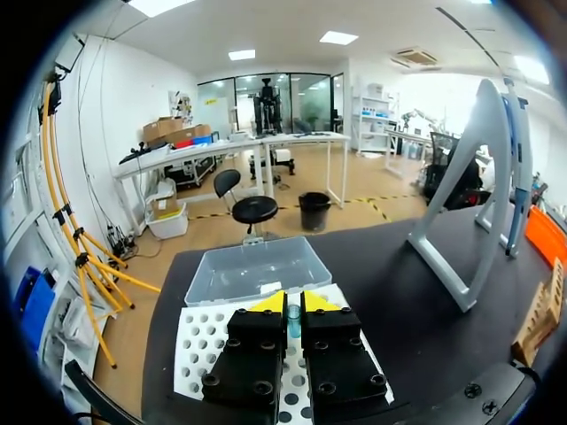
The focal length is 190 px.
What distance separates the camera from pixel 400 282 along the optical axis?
21.1cm

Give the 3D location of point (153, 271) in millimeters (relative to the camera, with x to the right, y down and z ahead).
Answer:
(-1137, 405, 1192)

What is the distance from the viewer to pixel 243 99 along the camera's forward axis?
14.704 ft

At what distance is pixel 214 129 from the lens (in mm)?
4746

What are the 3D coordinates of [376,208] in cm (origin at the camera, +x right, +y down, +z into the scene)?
(91.4, -14.5, 190.5)

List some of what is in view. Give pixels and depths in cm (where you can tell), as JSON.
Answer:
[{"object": "clear tray", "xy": [252, 270]}, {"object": "white tip box", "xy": [199, 346], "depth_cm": 9.5}]

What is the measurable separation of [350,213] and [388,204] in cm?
57.8

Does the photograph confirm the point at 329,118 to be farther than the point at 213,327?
Yes

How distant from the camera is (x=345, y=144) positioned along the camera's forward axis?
5.141 feet

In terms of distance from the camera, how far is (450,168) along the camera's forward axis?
0.17 meters

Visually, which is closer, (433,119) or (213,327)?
(213,327)

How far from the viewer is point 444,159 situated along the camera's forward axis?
103.5 centimetres

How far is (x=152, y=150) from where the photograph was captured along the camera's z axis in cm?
128.6

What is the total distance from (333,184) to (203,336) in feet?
8.34

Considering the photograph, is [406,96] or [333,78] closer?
[406,96]

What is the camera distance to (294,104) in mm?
4755

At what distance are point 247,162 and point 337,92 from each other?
362.0cm

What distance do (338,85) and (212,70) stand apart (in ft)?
12.04
